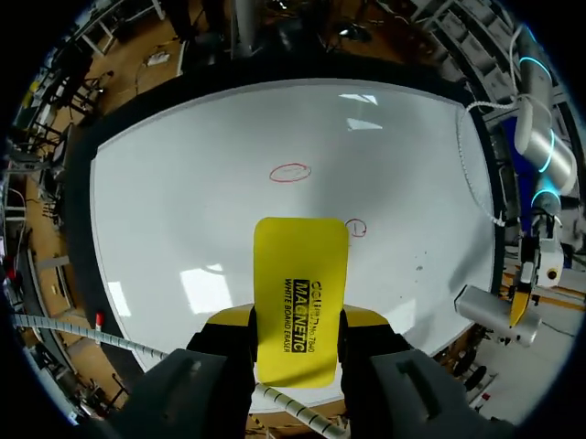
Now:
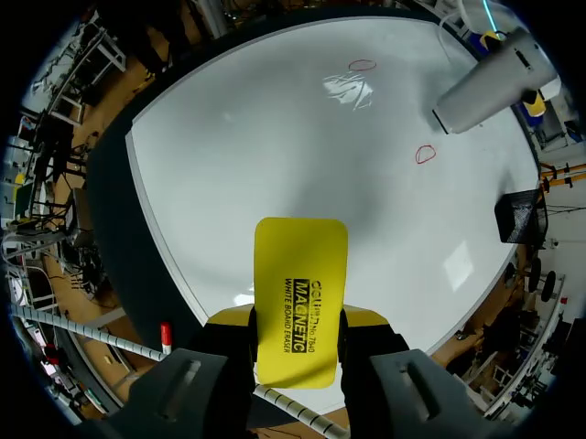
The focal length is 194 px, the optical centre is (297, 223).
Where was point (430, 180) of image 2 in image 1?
hidden
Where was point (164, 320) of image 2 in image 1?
[100, 311]
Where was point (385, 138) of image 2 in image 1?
hidden
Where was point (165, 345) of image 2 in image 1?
[98, 325]
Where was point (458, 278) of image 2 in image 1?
hidden
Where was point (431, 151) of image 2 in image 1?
hidden
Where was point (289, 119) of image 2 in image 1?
[185, 227]
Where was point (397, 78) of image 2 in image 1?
[326, 199]
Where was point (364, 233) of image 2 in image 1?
hidden
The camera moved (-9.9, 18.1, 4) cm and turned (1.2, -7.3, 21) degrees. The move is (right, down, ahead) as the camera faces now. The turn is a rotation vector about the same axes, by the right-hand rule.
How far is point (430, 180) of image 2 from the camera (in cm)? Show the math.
Match in image 1: hidden, so can't triangulate
Depth: about 20.0 cm
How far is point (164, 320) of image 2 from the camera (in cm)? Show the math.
Match in image 1: (100, 311)
Lens distortion: too large to triangulate
Depth: about 20.5 cm
